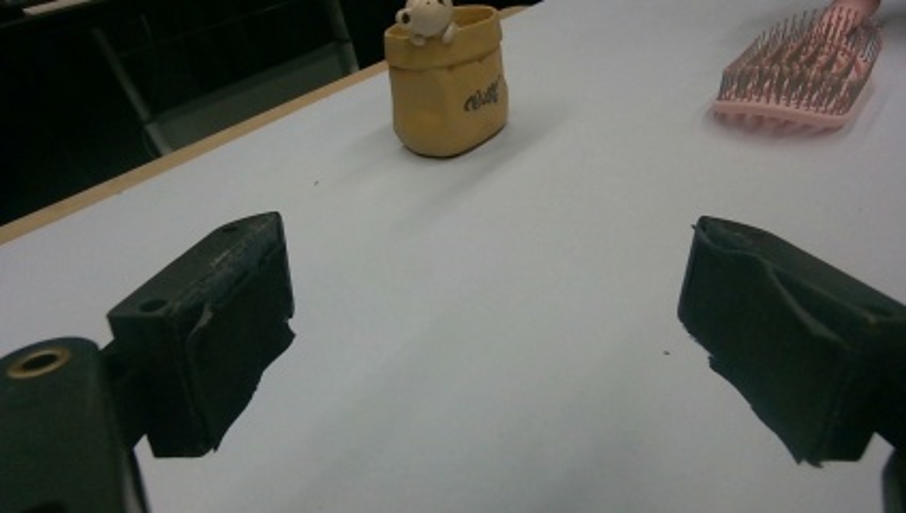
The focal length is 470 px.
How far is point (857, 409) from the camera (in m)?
0.062
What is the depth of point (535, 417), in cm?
16.0
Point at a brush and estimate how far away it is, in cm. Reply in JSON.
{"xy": [802, 73], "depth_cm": 27.7}
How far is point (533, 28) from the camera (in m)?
0.527
